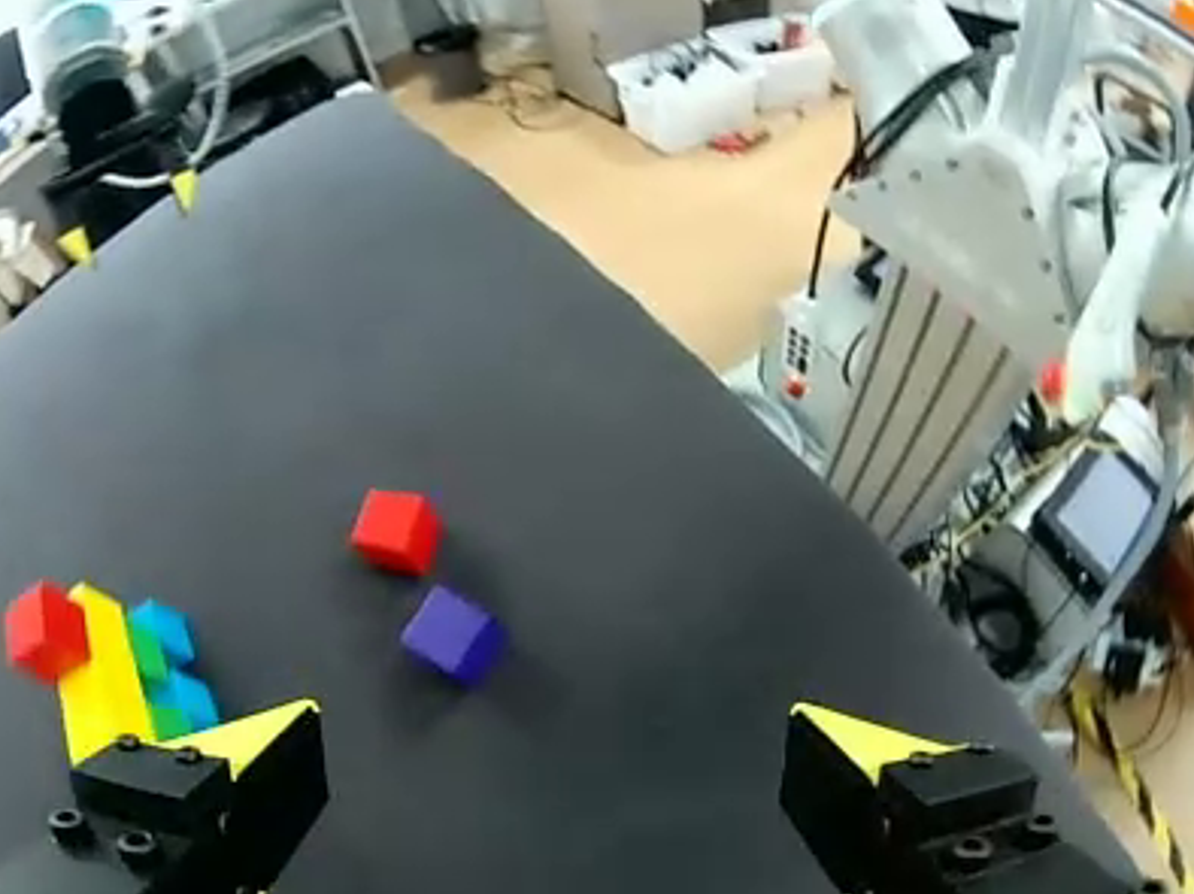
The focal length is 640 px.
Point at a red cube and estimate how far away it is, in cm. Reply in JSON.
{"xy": [395, 534], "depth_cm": 29.6}
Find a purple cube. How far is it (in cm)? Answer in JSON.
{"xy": [456, 634], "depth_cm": 26.5}
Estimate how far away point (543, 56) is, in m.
2.071
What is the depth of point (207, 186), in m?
0.603
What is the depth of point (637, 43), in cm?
166.1
